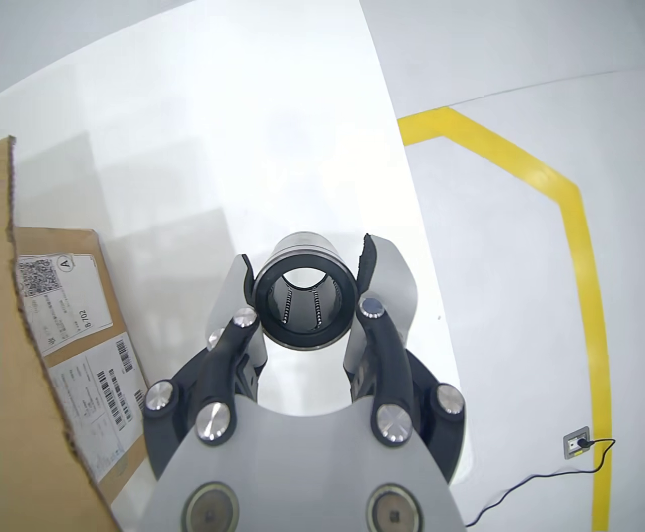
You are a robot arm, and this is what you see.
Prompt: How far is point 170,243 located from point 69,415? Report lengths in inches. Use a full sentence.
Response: The distance from point 170,243 to point 69,415 is 6 in.

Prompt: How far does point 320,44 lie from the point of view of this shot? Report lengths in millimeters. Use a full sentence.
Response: Point 320,44 has a depth from the camera of 222 mm.

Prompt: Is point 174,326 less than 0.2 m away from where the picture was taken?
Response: Nope

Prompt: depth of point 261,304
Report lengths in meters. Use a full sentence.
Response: Measured from the camera, point 261,304 is 0.11 m away.

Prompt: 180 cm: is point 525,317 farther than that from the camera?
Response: Nope

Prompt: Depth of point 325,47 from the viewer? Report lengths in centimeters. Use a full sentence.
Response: The distance from the camera to point 325,47 is 22 cm.

